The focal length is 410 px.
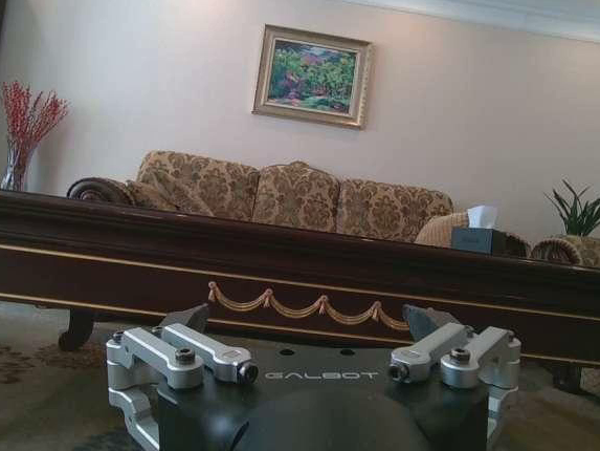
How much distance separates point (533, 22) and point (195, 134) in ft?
8.929

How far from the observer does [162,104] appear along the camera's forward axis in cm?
286.9

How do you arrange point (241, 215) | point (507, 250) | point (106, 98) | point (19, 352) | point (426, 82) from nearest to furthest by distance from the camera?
point (19, 352)
point (507, 250)
point (241, 215)
point (106, 98)
point (426, 82)

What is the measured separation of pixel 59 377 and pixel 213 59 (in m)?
2.383

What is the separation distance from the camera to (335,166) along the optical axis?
9.774 ft

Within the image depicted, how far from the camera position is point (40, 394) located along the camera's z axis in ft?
3.489

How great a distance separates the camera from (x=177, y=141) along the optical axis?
2.873 meters

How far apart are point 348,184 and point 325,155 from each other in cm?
37.6

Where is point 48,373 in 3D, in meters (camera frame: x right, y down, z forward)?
(-0.753, 0.444, 1.203)

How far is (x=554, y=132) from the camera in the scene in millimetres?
3146

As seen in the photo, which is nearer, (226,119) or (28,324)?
(28,324)

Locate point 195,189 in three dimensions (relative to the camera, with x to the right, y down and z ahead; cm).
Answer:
(-65.1, -22.5, 252.8)

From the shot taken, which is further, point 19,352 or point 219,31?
point 219,31

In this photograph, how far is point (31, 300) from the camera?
2.527 feet

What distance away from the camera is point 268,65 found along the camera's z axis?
294.2 centimetres

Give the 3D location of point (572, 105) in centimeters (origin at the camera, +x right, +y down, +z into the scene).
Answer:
(208.6, -92.1, 317.2)

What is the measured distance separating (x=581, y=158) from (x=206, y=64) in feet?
9.508

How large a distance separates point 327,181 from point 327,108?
0.629 metres

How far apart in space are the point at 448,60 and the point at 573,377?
230.7cm

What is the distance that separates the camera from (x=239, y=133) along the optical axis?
2919 mm

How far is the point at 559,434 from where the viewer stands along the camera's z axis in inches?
50.72

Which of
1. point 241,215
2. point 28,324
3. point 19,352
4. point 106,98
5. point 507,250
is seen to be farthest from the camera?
point 106,98
